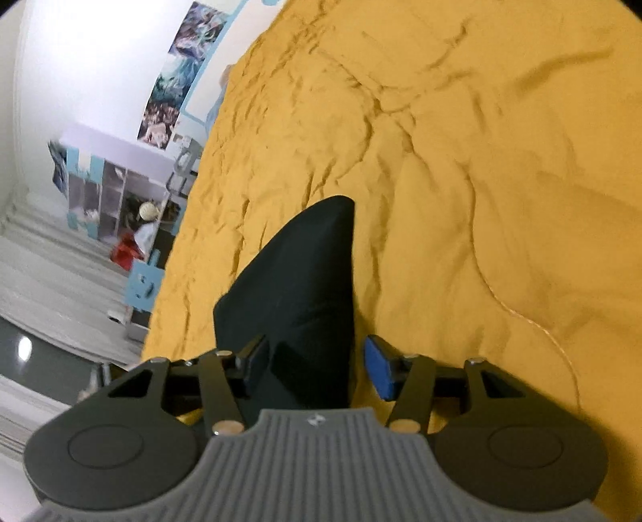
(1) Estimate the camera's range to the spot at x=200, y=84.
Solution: Approximately 166 centimetres.
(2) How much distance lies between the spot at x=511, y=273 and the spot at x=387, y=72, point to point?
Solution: 28 centimetres
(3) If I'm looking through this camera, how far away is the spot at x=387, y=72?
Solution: Somewhere near 27 centimetres.
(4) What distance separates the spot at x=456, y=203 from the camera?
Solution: Close to 13 centimetres.
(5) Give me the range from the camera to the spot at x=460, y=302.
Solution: The depth is 11 centimetres.
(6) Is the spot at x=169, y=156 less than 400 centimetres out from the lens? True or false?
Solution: true
